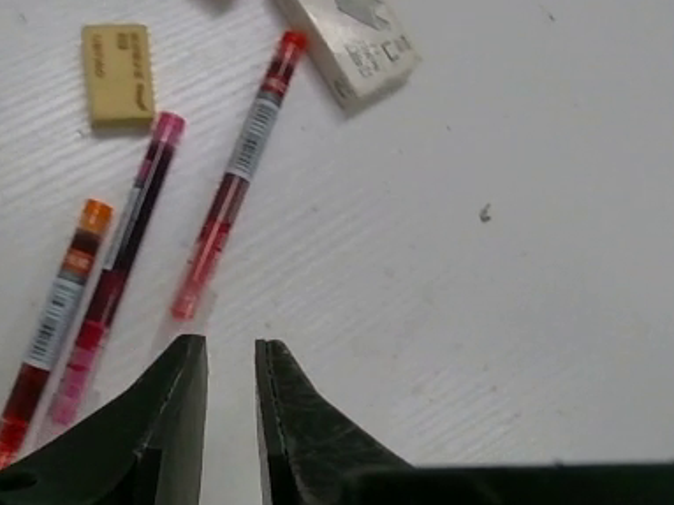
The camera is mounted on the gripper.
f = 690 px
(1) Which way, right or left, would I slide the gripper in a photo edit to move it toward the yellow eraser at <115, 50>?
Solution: left
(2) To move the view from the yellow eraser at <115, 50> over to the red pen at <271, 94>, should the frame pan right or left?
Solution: right
